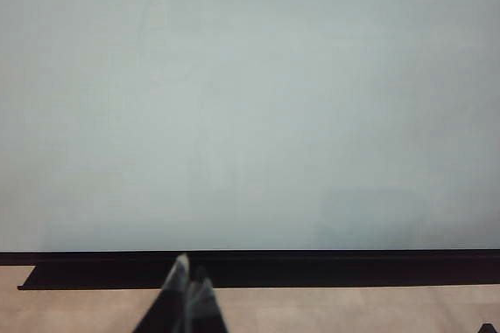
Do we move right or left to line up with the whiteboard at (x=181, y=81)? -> left
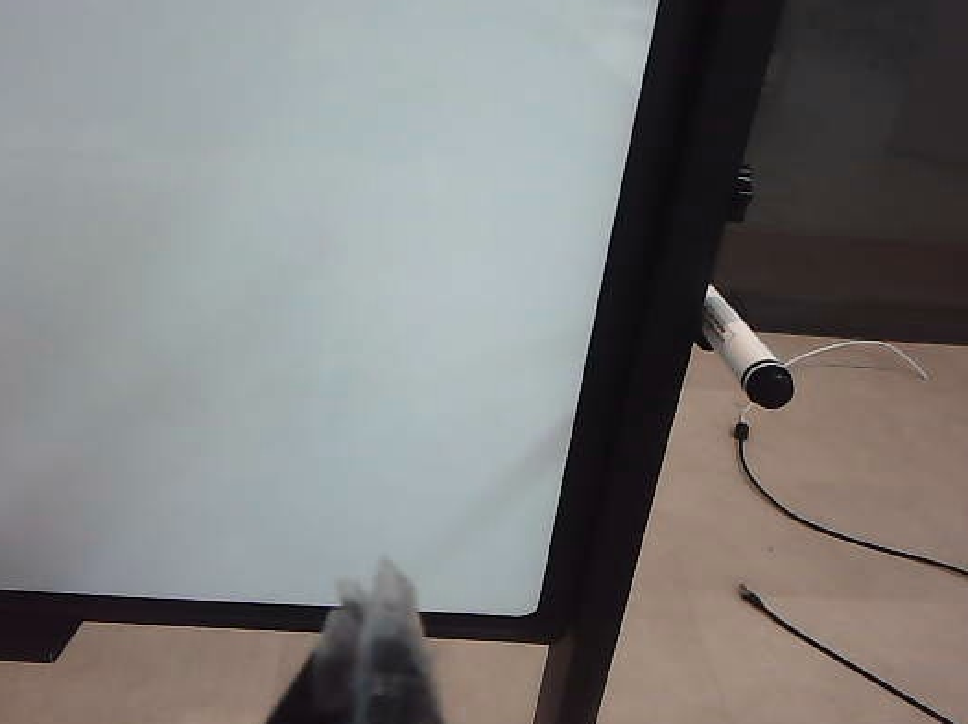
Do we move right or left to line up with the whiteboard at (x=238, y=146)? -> left
